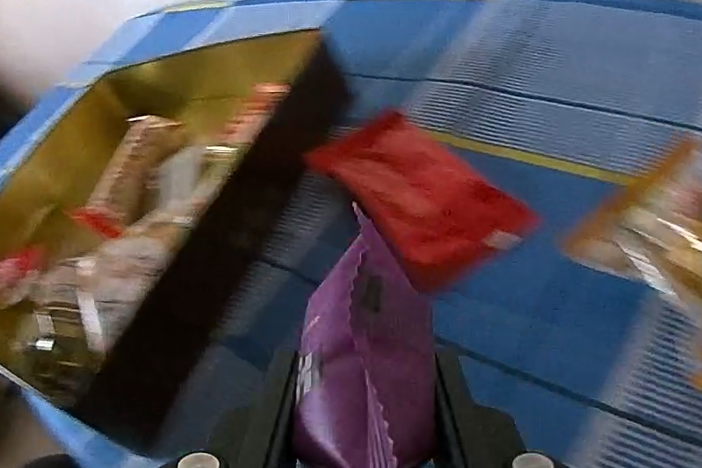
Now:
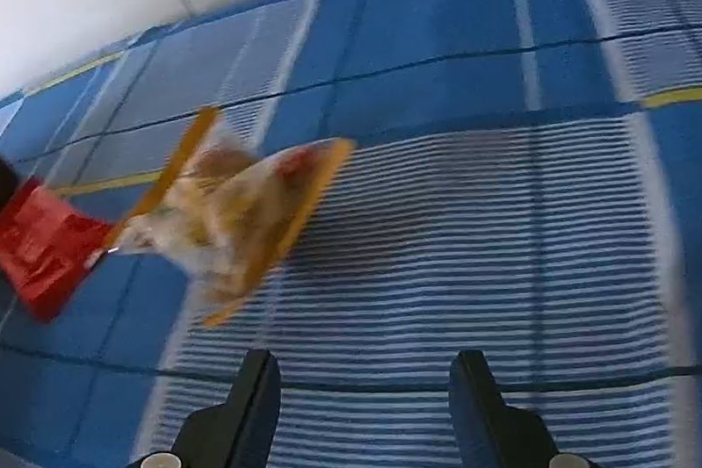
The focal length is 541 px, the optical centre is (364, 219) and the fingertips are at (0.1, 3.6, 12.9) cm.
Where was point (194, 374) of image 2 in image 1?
[653, 423]
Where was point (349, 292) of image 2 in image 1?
out of view
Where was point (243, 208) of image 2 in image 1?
out of view
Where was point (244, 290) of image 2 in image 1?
out of view
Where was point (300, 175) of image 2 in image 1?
out of view
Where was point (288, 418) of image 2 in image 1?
out of view
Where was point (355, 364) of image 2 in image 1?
out of view
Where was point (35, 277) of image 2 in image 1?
[424, 238]
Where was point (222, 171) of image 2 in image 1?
out of view
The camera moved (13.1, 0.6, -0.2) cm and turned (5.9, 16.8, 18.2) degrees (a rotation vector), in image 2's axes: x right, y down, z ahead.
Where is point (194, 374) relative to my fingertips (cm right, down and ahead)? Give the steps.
In image 1: (653, 423)
Lens distortion: too large to triangulate
Depth by eye ≈ 18.4 cm
Right of the camera ≈ -6.2 cm
Down from the camera ≈ 5.6 cm
From the fingertips = (right, down, depth) - fingertips = (-6.2, 5.6, 18.4) - (0.1, 3.6, 12.9) = (-6.3, 2.0, 5.5) cm
Would closing now pinch that exact spot? no
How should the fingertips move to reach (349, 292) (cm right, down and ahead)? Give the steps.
In image 1: out of view, so can't triangulate
Depth by eye ≈ 18.3 cm
Right of the camera = (x - centre x) × depth / focal length = (349 - 364) × 18.3 / 541 = -0.5 cm
Down from the camera = (y - centre y) × depth / focal length = (292 - 219) × 18.3 / 541 = 2.5 cm
From the fingertips = (right, down, depth) - fingertips = (-0.5, 2.5, 18.3) - (0.1, 3.6, 12.9) = (-0.6, -1.1, 5.4) cm
Would closing now pinch that exact spot? no
